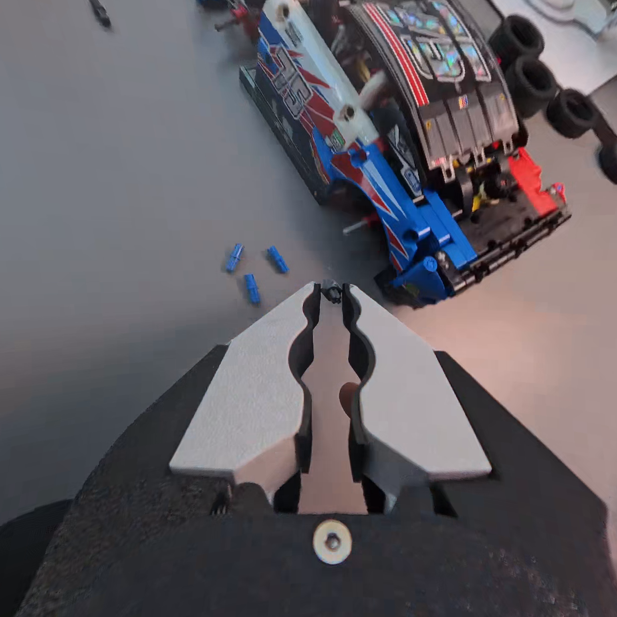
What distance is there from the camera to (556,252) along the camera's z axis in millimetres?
233

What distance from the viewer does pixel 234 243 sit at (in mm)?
181

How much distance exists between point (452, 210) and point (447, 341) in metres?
0.079

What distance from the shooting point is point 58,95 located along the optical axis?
7.16 inches

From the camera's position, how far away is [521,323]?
0.209 metres

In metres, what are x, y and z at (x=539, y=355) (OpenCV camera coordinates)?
(0.157, 0.032, 0.205)

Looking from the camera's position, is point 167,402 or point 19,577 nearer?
point 167,402

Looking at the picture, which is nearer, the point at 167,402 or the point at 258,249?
the point at 167,402

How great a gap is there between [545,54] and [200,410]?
42.2 centimetres

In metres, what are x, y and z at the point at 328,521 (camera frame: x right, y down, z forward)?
(0.004, 0.034, 0.051)

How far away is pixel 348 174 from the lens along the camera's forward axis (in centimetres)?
16.6

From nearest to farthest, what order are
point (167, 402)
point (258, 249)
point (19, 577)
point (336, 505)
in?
point (167, 402)
point (19, 577)
point (336, 505)
point (258, 249)

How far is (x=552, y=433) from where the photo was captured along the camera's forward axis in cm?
19.1

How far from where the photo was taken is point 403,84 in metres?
0.145

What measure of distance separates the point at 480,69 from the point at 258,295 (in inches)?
6.41

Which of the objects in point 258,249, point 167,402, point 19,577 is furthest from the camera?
point 258,249

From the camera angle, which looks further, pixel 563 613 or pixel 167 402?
pixel 167 402

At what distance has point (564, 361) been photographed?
208 millimetres

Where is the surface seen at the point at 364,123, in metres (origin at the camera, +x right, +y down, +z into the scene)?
(0.029, -0.093, 0.163)

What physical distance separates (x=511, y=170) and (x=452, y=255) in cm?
7.6

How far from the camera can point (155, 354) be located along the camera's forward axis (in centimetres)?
15.9

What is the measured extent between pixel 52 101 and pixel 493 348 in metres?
0.284

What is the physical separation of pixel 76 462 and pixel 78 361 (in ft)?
0.138
